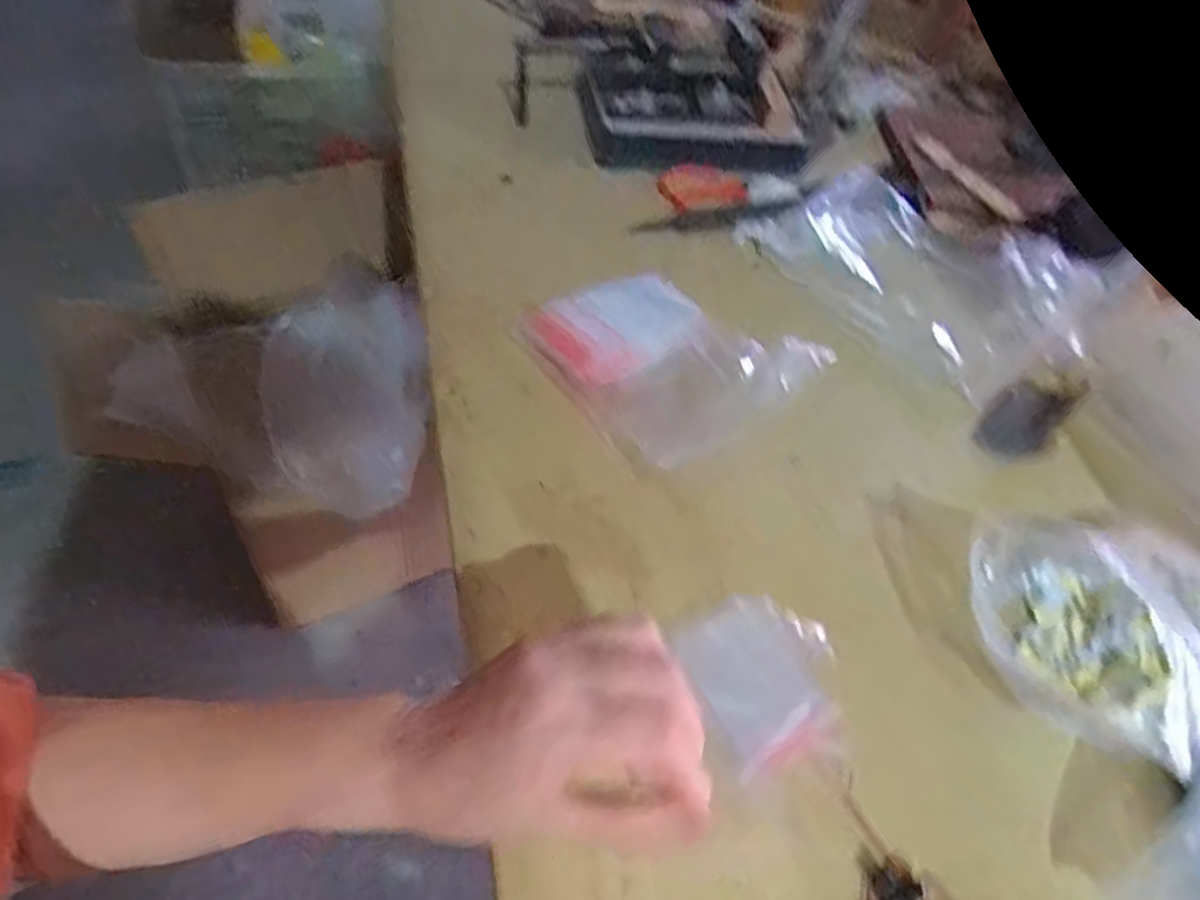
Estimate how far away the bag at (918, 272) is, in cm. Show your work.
Endpoints: (741, 223), (1012, 382)
Physical size ≈ 25.7 cm
Apparent size = √((1012 − 741)² + (382 − 223)²) = 314 px
Focal length ≈ 710 px
Distance = focal length × physical size ÷ apparent size = 710 × 25.7 ÷ 314 = 58.1 cm
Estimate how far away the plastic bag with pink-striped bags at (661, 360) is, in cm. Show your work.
Endpoints: (585, 287), (720, 448)
Physical size ≈ 14.2 cm
Apparent size = √((720 − 585)² + (448 − 287)²) = 210 px
Distance = focal length × physical size ÷ apparent size = 710 × 14.2 ÷ 210 = 48.0 cm
